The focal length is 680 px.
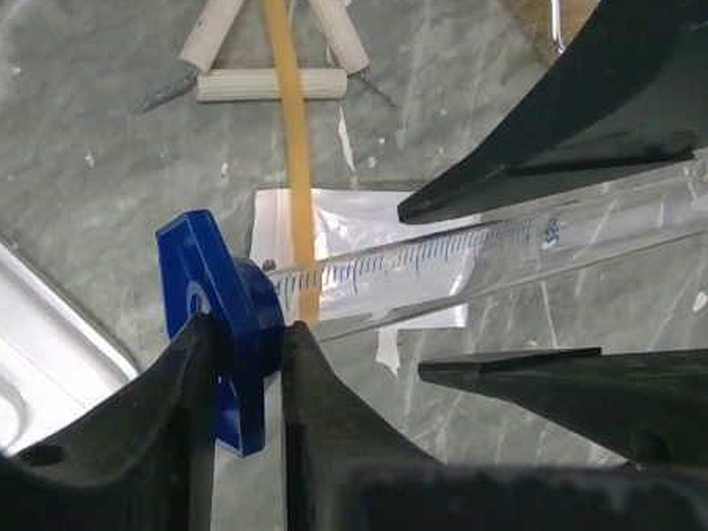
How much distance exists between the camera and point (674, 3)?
9.6 centimetres

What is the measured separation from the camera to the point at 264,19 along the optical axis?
9.21 inches

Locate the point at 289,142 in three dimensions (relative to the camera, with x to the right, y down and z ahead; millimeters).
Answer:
(-24, -44, 243)

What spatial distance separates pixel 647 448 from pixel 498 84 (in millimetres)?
185

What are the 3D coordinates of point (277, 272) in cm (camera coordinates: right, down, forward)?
(-3.0, 0.3, 25.7)

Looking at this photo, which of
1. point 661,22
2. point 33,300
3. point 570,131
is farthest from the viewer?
point 33,300

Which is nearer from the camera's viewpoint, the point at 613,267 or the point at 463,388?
the point at 463,388

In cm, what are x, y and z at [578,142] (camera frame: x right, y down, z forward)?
(4.3, -2.4, 13.7)

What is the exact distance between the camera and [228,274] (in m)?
0.13

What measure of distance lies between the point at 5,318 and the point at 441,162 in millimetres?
174

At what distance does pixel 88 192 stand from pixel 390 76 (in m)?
0.12

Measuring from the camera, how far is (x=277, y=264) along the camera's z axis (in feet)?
0.84

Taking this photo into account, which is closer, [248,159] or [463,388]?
[463,388]

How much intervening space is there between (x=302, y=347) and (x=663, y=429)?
6.3 centimetres

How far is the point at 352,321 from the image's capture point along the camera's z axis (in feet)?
0.92

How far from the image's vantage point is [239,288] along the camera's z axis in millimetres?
131

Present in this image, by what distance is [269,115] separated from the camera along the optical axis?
243 mm

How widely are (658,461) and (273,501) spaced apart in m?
0.19

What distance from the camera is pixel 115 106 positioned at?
219 millimetres

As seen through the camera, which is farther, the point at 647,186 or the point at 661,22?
the point at 647,186

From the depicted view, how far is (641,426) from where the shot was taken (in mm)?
126

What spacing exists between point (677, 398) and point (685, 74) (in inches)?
2.06

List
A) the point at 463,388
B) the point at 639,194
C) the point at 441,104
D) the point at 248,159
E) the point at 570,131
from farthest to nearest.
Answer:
the point at 639,194 → the point at 441,104 → the point at 248,159 → the point at 463,388 → the point at 570,131
